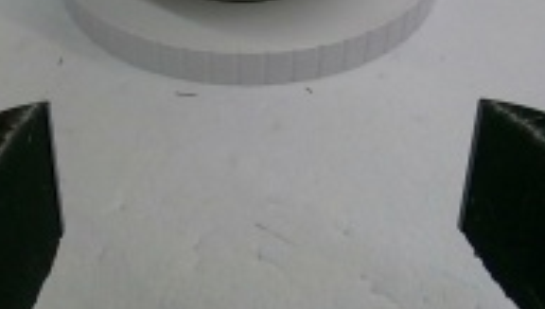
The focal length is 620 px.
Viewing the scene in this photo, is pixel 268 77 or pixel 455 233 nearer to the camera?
pixel 455 233

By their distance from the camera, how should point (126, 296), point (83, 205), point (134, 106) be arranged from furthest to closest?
point (134, 106) > point (83, 205) > point (126, 296)

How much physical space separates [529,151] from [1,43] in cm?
20.9

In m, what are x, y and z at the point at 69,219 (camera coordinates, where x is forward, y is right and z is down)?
(0.184, -0.063, 0.020)

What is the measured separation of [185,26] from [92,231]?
0.09 m

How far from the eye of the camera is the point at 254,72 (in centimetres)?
22.6

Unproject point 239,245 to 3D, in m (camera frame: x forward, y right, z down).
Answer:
(0.181, -0.010, 0.027)

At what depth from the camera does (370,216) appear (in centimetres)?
19.1

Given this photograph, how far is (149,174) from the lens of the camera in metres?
0.20

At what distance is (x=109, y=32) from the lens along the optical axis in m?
0.23

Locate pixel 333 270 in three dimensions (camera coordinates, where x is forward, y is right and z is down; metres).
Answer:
(0.177, 0.017, 0.033)

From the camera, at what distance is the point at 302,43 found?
227mm

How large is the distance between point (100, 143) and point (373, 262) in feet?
0.32

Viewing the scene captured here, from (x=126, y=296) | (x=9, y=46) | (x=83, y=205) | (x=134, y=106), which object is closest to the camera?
(x=126, y=296)

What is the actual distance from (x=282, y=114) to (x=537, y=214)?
0.13m

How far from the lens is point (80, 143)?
205 mm

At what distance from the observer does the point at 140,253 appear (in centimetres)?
17.7

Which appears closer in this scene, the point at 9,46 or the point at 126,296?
the point at 126,296

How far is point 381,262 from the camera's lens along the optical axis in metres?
0.18

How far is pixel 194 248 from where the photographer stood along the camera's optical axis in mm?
179

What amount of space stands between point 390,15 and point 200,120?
0.09m

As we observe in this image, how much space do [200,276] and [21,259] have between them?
85mm

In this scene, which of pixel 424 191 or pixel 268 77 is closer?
pixel 424 191
